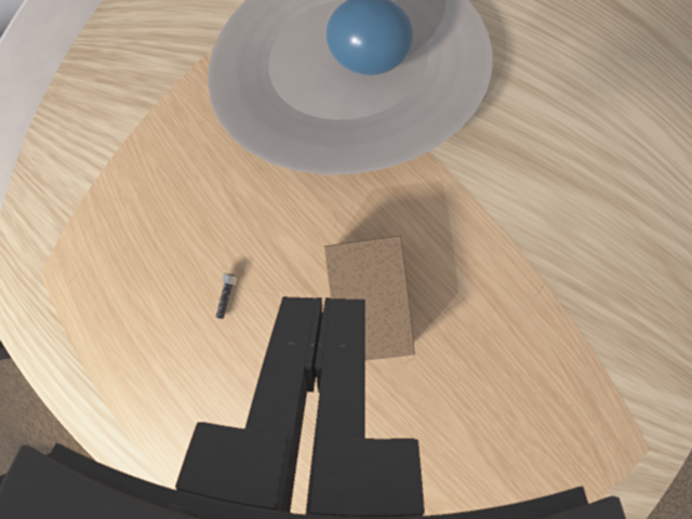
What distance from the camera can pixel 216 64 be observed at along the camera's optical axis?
9.66 inches

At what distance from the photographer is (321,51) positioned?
25.0 cm

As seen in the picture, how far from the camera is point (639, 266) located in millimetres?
210

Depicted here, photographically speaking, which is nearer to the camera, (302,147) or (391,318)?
(391,318)

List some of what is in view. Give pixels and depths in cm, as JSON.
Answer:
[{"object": "plate", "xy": [335, 106], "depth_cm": 24.6}, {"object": "bolt", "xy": [225, 294], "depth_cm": 24.6}, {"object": "ball", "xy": [369, 36], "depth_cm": 18.5}, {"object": "box", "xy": [381, 290], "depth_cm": 20.7}]

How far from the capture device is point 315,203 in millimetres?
249

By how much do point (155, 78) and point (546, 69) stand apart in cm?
39.6

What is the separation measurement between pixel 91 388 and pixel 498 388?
0.42m

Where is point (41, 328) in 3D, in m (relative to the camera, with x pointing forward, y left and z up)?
(0.294, 0.400, -0.090)

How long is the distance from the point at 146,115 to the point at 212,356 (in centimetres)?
25.3

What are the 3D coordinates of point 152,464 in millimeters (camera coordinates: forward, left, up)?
(264, 208, -221)

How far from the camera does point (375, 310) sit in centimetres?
20.7

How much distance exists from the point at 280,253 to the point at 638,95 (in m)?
0.39

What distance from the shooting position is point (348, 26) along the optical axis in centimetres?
18.4

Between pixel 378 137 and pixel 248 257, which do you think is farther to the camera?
pixel 248 257

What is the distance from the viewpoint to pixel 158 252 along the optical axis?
0.877 ft

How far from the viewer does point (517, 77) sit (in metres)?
0.23

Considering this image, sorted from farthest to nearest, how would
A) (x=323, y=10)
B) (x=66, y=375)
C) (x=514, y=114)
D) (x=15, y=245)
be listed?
(x=15, y=245)
(x=66, y=375)
(x=323, y=10)
(x=514, y=114)
